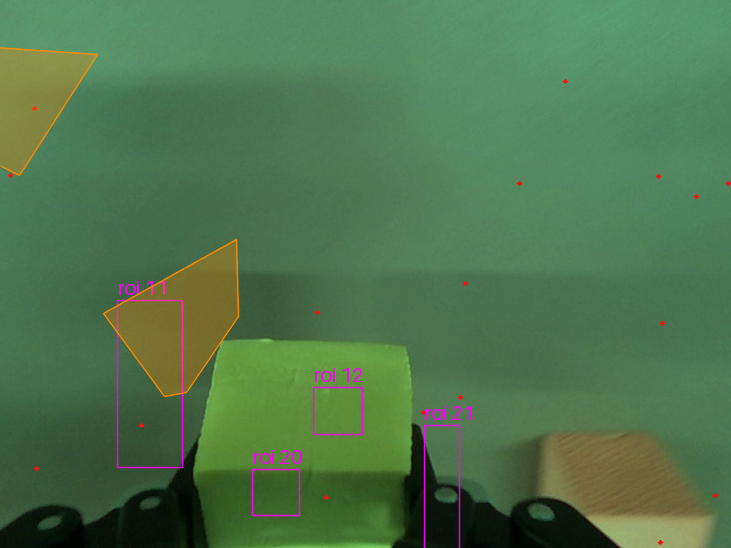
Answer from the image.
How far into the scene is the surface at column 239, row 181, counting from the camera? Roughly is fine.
25 centimeters
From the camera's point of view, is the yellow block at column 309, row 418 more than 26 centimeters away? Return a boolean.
false
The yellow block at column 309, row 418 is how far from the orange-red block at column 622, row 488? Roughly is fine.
21 centimeters
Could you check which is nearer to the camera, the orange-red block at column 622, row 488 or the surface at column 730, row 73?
the surface at column 730, row 73
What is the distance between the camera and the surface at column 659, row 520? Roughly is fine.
25 centimeters
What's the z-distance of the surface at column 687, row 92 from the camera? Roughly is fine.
23 centimeters
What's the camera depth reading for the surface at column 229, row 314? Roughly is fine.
28 centimeters
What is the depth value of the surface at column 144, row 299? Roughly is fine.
28 centimeters
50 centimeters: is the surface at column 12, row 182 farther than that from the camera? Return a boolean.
false
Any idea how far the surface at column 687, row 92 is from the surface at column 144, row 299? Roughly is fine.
29 centimeters
